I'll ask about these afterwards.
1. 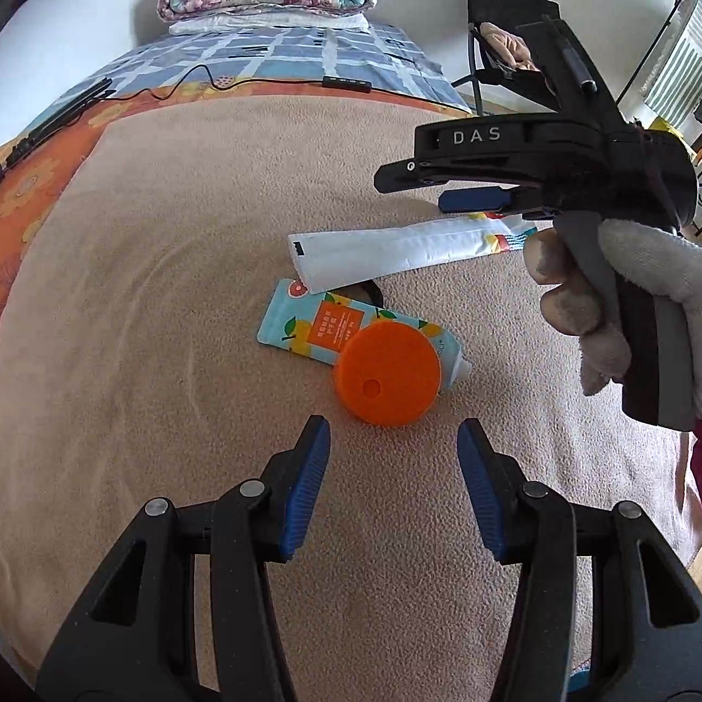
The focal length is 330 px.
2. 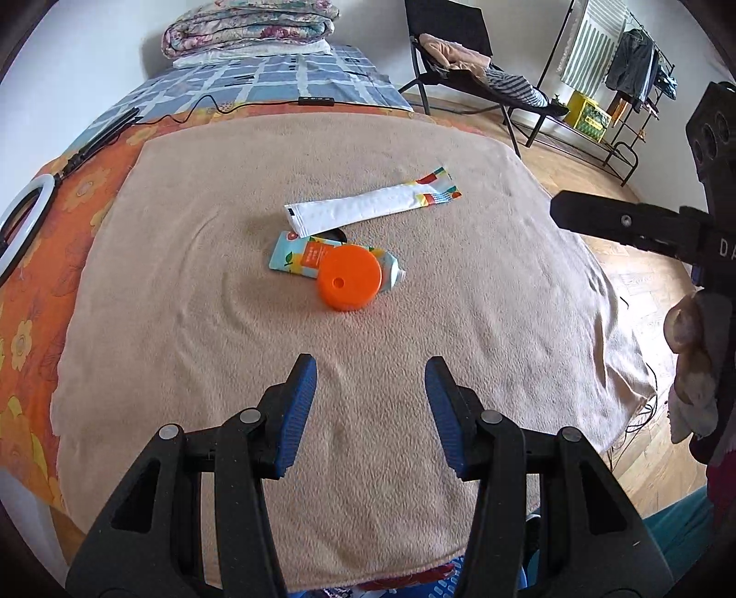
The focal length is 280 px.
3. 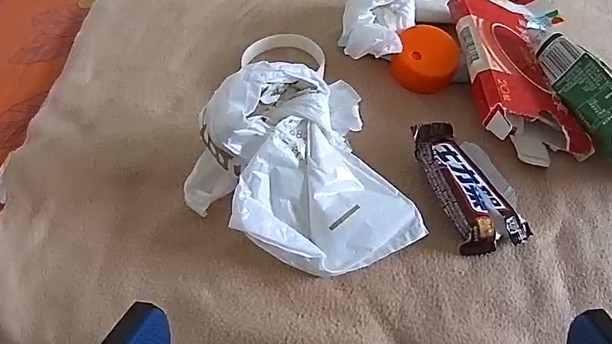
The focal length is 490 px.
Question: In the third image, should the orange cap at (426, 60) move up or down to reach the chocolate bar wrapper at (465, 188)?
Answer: down

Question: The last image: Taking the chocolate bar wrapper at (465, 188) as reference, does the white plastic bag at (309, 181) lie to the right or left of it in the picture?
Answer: left

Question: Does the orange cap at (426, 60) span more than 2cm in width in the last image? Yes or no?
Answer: Yes.

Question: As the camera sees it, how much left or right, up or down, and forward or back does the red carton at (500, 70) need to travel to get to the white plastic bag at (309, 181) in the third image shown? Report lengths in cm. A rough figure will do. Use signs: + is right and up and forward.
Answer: -12, -7, -7

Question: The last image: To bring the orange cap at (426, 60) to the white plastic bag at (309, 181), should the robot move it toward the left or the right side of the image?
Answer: left

